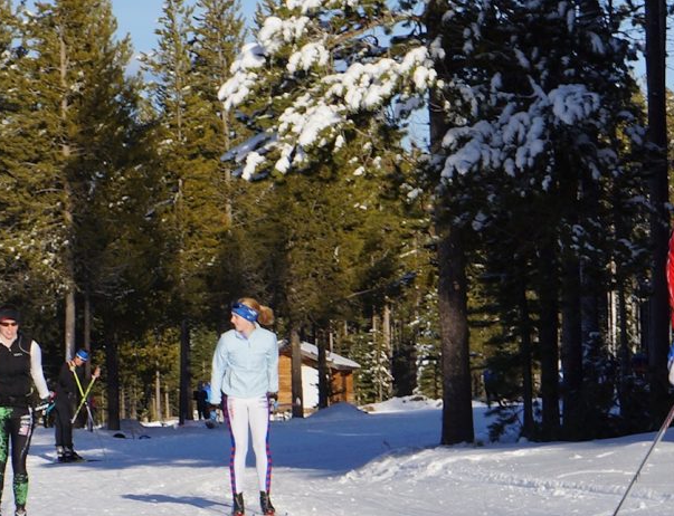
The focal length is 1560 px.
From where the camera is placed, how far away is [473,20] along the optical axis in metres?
24.2

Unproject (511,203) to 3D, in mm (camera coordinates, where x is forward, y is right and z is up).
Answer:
(24297, 2711, 848)

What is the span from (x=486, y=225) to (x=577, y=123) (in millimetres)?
2454

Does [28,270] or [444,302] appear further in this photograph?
[28,270]

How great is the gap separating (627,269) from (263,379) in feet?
35.6

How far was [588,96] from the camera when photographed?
23653 mm

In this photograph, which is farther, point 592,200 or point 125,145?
point 125,145

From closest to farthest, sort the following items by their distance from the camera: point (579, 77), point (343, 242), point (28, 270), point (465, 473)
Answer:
point (465, 473), point (579, 77), point (28, 270), point (343, 242)

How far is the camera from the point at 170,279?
63179 mm

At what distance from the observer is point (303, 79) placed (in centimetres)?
2440

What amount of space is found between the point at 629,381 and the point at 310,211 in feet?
133

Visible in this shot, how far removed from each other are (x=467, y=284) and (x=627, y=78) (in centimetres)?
486

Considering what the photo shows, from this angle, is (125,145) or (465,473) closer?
(465,473)

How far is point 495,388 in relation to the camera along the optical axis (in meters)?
34.2

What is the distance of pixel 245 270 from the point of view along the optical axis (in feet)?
213

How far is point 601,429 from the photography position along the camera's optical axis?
2565 centimetres

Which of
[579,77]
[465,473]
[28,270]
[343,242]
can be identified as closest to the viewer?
[465,473]

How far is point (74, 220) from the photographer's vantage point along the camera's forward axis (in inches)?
2255

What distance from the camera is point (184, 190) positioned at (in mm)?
71896

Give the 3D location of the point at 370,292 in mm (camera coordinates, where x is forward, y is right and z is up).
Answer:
(70432, 1510, -1530)

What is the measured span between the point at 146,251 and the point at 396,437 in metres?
22.9

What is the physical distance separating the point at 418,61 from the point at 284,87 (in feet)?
7.66

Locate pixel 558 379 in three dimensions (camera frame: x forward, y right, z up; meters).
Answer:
(32.07, 4.57, -2.50)
